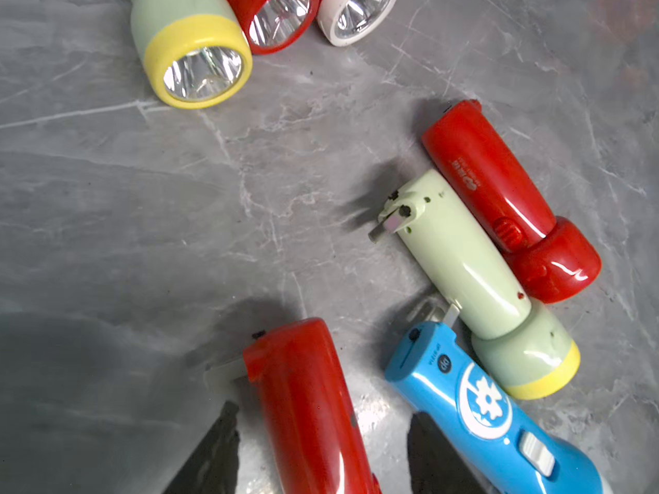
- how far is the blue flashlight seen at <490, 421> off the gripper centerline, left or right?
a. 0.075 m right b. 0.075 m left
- a
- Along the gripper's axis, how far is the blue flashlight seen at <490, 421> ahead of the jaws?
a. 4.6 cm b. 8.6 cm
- a
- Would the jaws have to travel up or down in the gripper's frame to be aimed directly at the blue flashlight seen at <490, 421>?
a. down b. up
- a
